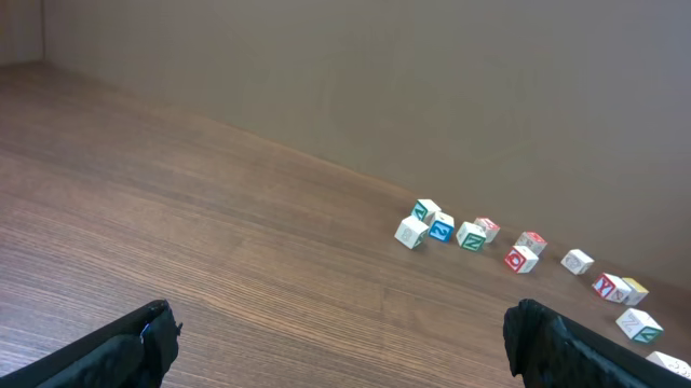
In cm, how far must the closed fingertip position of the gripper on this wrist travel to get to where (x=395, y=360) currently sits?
25.1

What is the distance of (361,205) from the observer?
1.765 ft

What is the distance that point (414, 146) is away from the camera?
0.615 metres

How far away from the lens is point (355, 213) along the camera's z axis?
0.510 m

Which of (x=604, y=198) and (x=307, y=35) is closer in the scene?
(x=307, y=35)

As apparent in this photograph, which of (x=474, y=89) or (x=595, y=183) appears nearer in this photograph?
(x=474, y=89)

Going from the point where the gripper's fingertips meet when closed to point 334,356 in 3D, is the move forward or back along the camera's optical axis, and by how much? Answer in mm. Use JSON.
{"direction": "forward", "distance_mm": 201}

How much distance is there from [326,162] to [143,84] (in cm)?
35.2

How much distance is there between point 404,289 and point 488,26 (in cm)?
40.0

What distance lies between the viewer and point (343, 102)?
0.593m

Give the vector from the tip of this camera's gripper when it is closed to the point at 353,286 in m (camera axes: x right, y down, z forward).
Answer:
(0.009, 0.065, 0.282)

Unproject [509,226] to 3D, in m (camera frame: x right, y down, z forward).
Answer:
(0.309, 0.061, 0.663)

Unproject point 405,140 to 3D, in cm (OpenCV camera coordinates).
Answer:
(10.3, -9.4, 61.1)

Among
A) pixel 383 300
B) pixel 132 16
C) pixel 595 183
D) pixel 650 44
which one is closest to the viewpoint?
pixel 383 300

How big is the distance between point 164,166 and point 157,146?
5.8 cm

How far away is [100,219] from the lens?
0.338 metres

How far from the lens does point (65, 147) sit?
1.359 ft

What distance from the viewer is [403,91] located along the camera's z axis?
0.572 metres

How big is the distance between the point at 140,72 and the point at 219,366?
0.556 metres

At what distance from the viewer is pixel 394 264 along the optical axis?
437 millimetres

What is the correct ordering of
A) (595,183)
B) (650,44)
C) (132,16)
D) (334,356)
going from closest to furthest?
(334,356)
(650,44)
(132,16)
(595,183)

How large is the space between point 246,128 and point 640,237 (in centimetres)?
75.4

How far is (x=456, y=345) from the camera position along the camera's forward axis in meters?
0.353

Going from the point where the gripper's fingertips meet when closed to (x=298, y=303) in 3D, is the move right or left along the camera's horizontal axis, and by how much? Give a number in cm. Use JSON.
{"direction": "left", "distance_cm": 4.4}

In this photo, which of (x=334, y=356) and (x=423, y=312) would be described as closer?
(x=334, y=356)

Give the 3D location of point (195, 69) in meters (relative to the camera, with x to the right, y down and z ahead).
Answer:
(-0.257, -0.214, 0.595)

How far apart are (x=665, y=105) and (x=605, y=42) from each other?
5.73 inches
